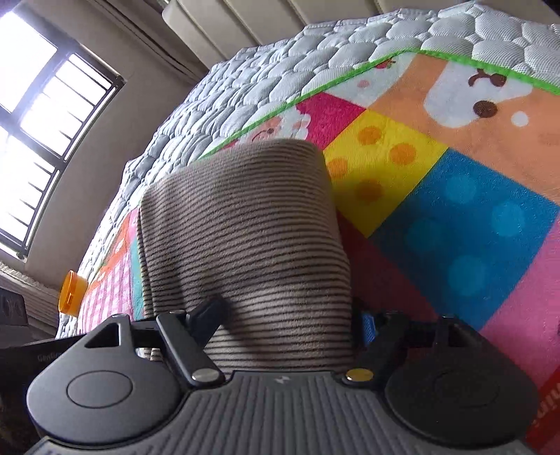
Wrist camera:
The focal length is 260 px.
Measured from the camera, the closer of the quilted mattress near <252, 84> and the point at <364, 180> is the point at <364, 180>.
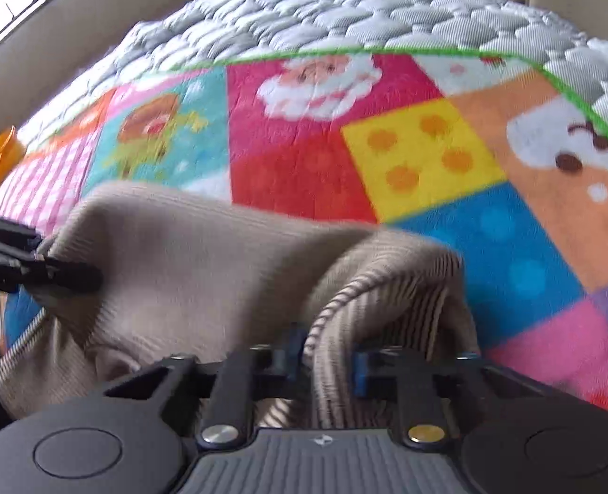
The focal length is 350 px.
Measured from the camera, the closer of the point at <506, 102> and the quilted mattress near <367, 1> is the point at <506, 102>.
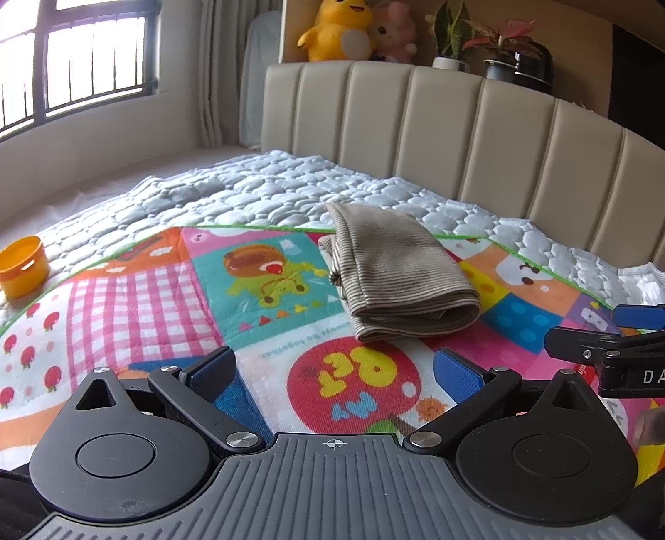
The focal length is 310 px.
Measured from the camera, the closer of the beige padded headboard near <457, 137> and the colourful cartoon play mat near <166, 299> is the colourful cartoon play mat.
